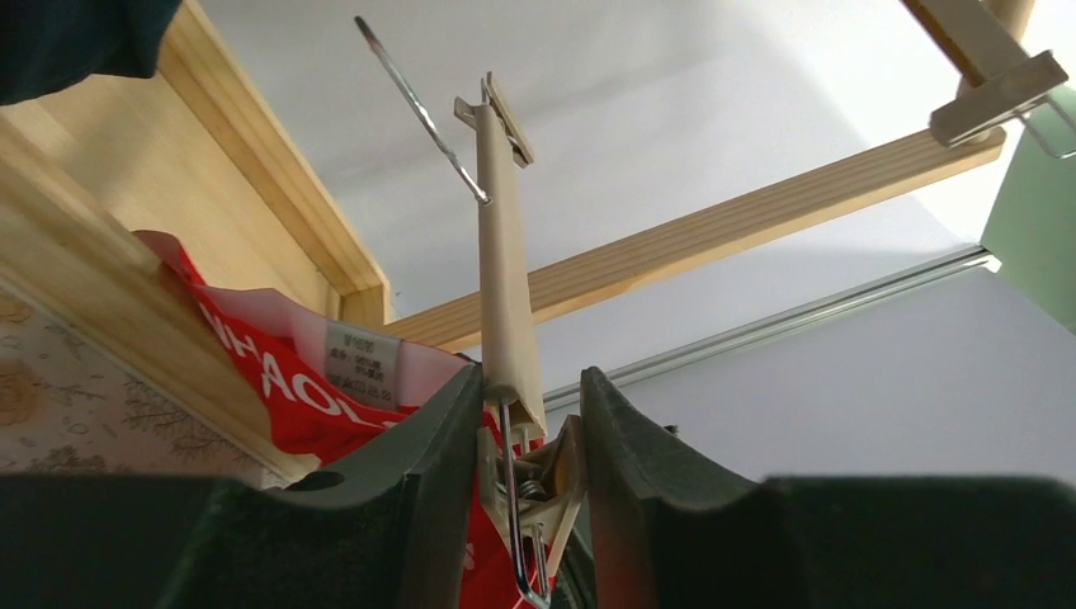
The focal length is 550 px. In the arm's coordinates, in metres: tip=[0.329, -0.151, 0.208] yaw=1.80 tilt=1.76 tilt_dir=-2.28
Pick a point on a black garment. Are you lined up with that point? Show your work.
Black garment: at (69, 38)
Where the gripper would land, going straight down: (520, 384)
Offset right in the picture ≈ -0.156 m
Offset up in the picture ≈ 0.081 m
Picture right, in the arm's axes = (cos(yaw), sin(yaw)) = (cos(1.80), sin(1.80)) = (-0.227, 0.974)
Picture up, in the arm's axes = (-sin(yaw), cos(yaw)) = (-0.974, -0.227)
Move = offset right × picture right + offset up × picture up = -0.156 × (-0.227, 0.974) + 0.081 × (-0.974, -0.227) = (-0.043, -0.170) m
Target = tip + move = (0.329, -0.151) + (-0.043, -0.170) = (0.286, -0.321) m
Length of the move = √((-0.043)² + (-0.170)²) = 0.175 m
Lined up (within 0.02 m)? 0.175 ≥ 0.02, so no
